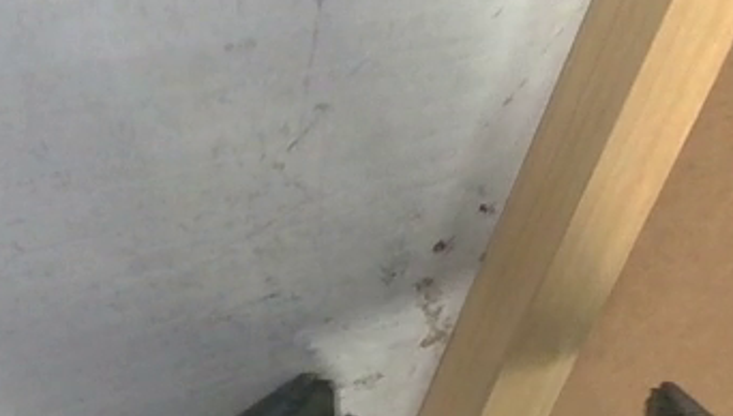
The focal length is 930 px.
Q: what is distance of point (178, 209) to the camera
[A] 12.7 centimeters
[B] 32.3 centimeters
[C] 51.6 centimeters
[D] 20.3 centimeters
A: [A]
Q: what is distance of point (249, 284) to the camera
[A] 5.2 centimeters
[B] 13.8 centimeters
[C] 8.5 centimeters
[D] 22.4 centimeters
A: [B]
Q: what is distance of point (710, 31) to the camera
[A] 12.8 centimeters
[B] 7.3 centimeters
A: [A]
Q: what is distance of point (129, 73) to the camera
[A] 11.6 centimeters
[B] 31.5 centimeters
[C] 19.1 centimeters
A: [A]
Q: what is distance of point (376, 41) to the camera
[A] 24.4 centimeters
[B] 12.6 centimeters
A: [B]
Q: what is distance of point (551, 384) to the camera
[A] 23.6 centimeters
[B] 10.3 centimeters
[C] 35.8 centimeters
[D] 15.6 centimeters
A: [D]
